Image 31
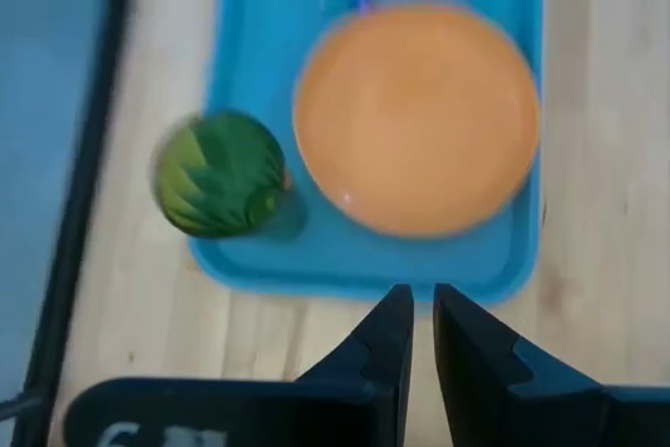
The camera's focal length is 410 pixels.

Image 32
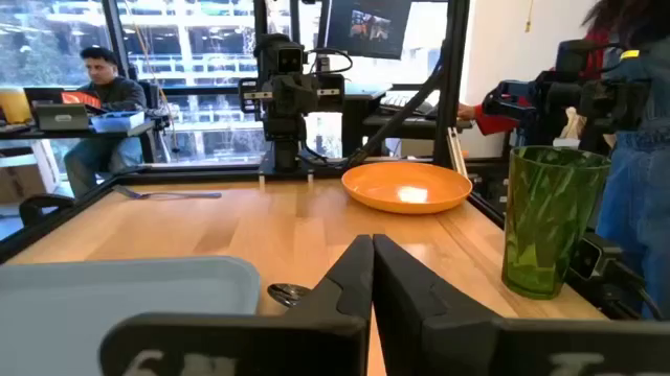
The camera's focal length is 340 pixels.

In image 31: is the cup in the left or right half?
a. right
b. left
b. left

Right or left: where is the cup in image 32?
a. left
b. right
b. right

